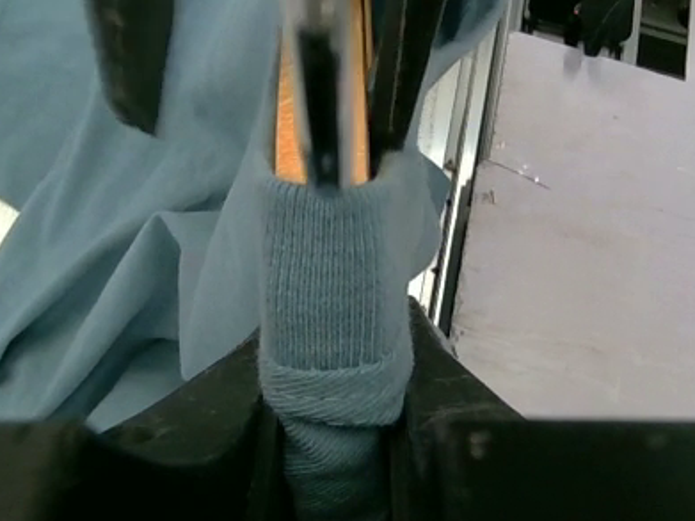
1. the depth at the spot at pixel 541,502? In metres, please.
0.032
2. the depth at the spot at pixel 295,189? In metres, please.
0.080
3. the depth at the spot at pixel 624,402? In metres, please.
0.390
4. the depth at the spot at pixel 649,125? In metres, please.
0.430
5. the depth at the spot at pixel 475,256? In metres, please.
0.398
